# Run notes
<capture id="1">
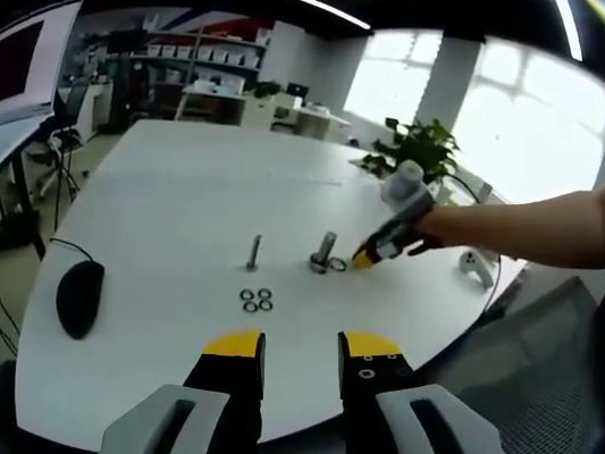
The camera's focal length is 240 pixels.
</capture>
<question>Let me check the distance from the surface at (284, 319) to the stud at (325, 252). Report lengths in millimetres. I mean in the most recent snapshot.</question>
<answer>131 mm.</answer>
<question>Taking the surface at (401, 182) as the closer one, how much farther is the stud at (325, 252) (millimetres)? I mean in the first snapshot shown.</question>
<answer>65 mm.</answer>
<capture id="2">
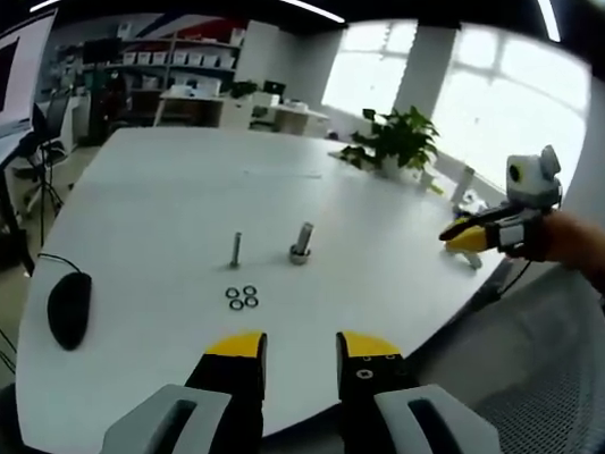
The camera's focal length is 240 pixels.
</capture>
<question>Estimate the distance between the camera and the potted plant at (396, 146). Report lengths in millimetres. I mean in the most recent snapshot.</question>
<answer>943 mm.</answer>
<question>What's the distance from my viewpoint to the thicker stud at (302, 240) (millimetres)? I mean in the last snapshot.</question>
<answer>377 mm.</answer>
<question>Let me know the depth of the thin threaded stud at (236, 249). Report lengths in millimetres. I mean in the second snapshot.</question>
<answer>330 mm.</answer>
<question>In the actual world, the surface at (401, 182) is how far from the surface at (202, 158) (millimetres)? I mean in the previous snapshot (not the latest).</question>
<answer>565 mm.</answer>
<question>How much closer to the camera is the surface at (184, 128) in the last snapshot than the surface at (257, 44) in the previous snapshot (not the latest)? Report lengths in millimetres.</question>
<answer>3208 mm.</answer>
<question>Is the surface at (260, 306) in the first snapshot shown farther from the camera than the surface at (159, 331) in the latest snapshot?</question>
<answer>Yes.</answer>
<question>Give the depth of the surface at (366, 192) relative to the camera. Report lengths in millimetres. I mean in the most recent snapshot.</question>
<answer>788 mm.</answer>
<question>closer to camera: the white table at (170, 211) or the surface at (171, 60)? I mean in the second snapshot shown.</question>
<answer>The white table at (170, 211).</answer>
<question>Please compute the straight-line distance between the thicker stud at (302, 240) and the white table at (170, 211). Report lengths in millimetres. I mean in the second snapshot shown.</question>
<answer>267 mm.</answer>
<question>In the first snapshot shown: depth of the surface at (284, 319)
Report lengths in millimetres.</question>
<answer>293 mm.</answer>
